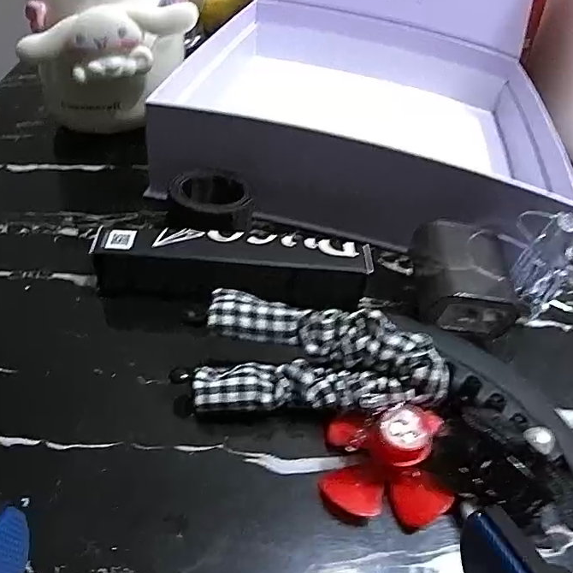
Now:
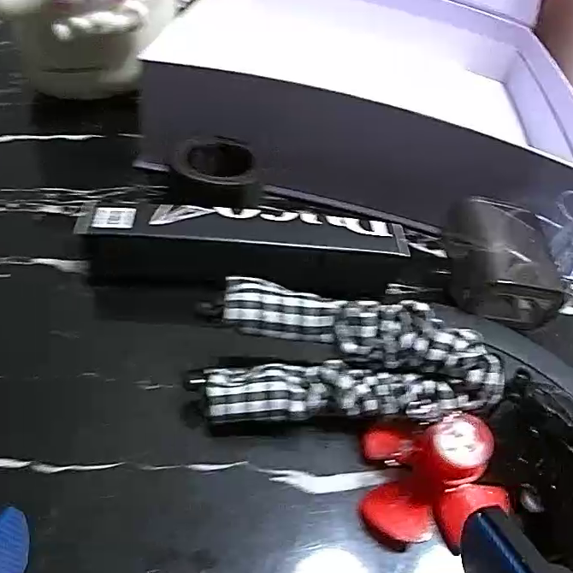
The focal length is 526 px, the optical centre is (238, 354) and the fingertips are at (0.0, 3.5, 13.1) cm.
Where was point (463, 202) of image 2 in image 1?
[429, 225]
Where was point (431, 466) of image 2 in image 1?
[380, 450]
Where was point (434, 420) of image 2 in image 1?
[383, 409]
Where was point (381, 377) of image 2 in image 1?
[339, 375]
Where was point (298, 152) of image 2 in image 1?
[284, 183]
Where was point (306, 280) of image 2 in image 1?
[280, 293]
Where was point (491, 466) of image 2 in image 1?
[434, 452]
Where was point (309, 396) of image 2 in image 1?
[276, 389]
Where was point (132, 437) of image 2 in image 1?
[128, 422]
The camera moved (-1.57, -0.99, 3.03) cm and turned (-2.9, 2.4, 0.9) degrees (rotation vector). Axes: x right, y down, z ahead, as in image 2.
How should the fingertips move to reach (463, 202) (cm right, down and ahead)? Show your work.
Match in image 1: (429, 225)
Lens distortion: too large to triangulate
Estimated depth ≈ 19.3 cm
Right of the camera ≈ 9.1 cm
Down from the camera ≈ -6.2 cm
Offset = (right, down, depth) - fingertips = (9.1, -6.2, 19.3) - (0.0, 3.5, 13.1) = (9.1, -9.7, 6.2) cm
Between the fingers? no
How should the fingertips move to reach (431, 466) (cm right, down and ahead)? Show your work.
Match in image 1: (380, 450)
Lens distortion: too large to triangulate
Estimated depth ≈ 14.2 cm
Right of the camera ≈ 5.6 cm
Down from the camera ≈ 3.2 cm
Offset = (right, down, depth) - fingertips = (5.6, 3.2, 14.2) - (0.0, 3.5, 13.1) = (5.6, -0.3, 1.1) cm
Between the fingers? no
